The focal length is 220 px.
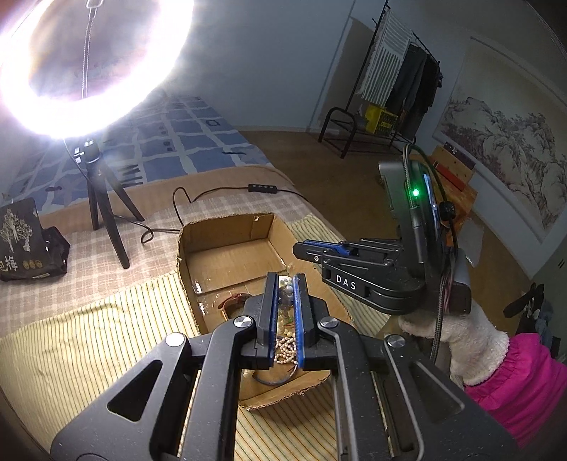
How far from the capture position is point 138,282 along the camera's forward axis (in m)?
0.272

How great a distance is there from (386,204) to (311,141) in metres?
0.939

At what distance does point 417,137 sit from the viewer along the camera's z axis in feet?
8.562

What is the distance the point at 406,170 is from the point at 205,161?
58.5 centimetres

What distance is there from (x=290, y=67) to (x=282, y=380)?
1.961 metres

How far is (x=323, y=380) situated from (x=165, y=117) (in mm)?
1073

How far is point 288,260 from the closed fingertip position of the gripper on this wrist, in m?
0.230

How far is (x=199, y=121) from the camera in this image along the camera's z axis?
85.7 centimetres

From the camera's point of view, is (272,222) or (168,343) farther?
(272,222)

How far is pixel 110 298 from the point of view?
0.751 feet

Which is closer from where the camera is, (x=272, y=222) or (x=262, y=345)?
(x=262, y=345)

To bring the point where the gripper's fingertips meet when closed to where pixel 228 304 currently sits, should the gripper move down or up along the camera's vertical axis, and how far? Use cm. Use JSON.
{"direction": "down", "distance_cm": 7.7}

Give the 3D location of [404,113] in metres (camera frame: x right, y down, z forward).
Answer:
(1.332, -1.213, 1.931)

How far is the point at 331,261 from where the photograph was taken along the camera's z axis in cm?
17.7

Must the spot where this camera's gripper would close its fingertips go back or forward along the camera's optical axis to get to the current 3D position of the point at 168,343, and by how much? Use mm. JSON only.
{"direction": "back", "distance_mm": 68}

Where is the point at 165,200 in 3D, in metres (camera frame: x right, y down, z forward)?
(-0.252, -0.048, 0.416)

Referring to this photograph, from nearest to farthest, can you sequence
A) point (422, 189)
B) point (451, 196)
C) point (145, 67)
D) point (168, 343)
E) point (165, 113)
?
point (168, 343)
point (422, 189)
point (145, 67)
point (165, 113)
point (451, 196)

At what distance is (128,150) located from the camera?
1.827ft

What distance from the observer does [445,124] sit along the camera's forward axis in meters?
2.184

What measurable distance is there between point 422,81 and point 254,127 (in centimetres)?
174.5

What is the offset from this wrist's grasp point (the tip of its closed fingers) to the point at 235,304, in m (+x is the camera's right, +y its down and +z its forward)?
(-0.069, 0.081, 0.162)

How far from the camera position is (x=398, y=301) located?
0.118 meters

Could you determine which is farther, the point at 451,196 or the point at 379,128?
the point at 379,128

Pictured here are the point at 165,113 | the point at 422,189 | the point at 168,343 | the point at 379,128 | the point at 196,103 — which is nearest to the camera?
the point at 168,343

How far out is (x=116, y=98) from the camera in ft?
0.563

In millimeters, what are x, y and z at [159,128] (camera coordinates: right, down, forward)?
(-496, -377, 709)

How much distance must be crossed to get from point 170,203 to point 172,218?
5.0 cm
